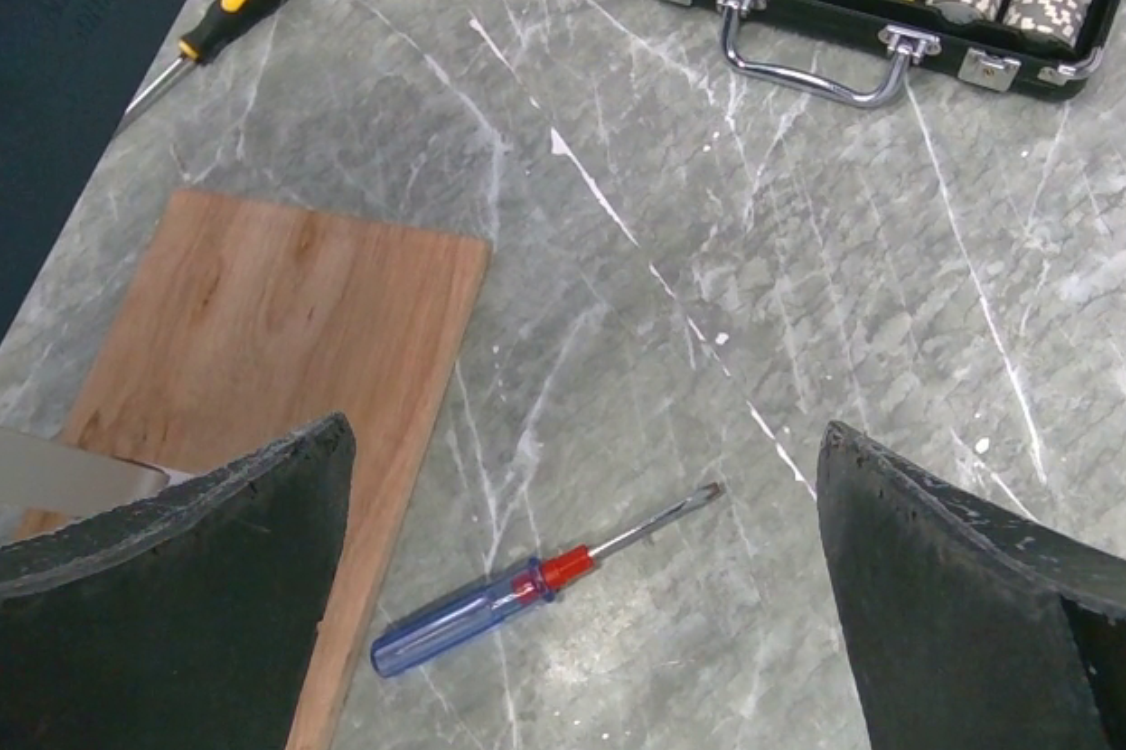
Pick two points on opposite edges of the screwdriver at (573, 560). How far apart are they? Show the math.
Physical size ≈ 19.4 cm
Edge pixels: (371, 659), (722, 488)
Size in pixels = √((722 − 371)² + (659 − 488)²) = 390 px
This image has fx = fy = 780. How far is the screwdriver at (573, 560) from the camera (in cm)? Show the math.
Depth = focal length × physical size / size in pixels = 780 × 19.4 / 390 = 38.8 cm
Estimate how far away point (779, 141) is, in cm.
46.4
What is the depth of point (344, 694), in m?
0.394
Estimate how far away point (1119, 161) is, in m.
0.429
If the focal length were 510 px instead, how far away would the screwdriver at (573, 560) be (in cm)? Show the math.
Depth = focal length × physical size / size in pixels = 510 × 19.4 / 390 = 25.4 cm
